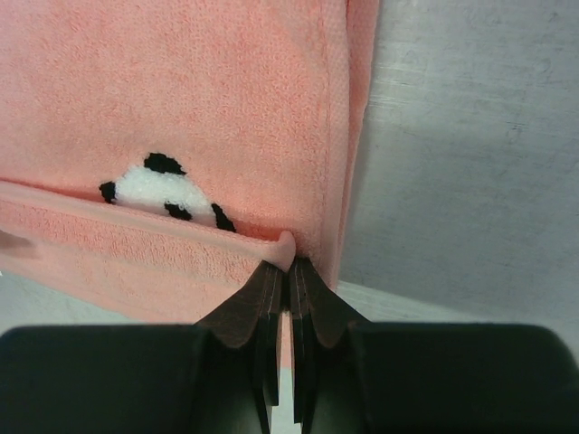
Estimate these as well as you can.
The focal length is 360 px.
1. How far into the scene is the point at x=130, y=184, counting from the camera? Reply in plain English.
The camera sees the point at x=130, y=184 at a depth of 15.9 centimeters.
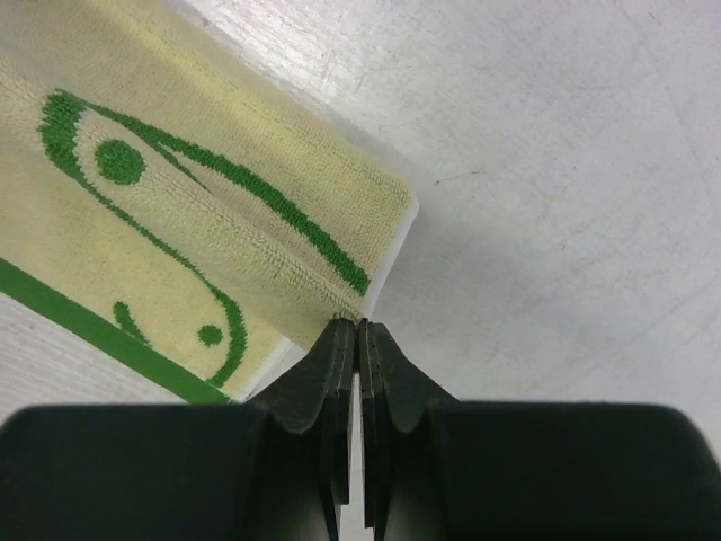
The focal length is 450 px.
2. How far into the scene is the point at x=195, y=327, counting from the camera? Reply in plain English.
The camera sees the point at x=195, y=327 at a depth of 21.8 centimeters.
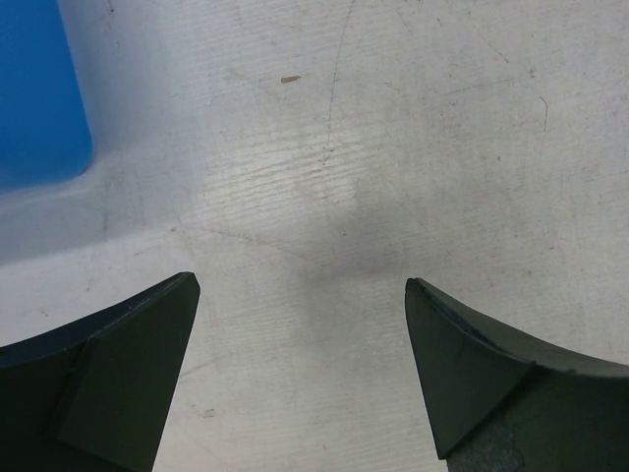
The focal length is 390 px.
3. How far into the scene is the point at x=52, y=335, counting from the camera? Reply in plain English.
The camera sees the point at x=52, y=335 at a depth of 8.7 centimeters.
